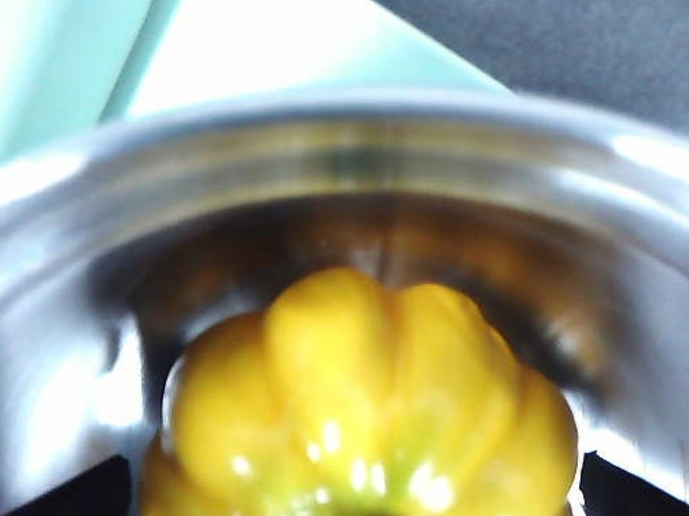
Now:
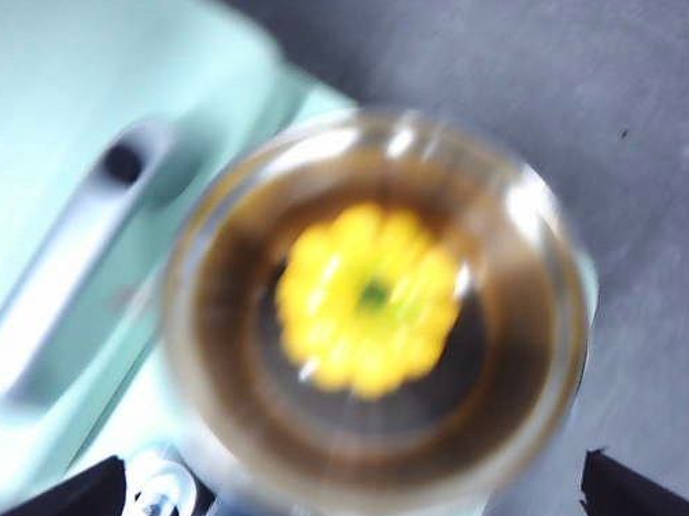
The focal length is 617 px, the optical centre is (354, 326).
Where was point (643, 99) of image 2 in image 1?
out of view
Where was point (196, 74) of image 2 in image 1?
out of view
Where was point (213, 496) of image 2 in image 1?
out of view
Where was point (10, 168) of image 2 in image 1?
out of view
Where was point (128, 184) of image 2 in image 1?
out of view
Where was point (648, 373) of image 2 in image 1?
out of view
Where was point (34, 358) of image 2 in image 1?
out of view
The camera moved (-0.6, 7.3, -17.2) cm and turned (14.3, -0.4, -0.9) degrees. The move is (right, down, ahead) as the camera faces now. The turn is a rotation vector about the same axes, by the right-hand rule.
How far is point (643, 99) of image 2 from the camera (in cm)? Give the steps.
In image 1: out of view, so can't triangulate
Estimated depth ≈ 36.2 cm
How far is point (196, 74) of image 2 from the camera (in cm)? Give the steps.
In image 1: out of view, so can't triangulate
Estimated depth ≈ 26.8 cm
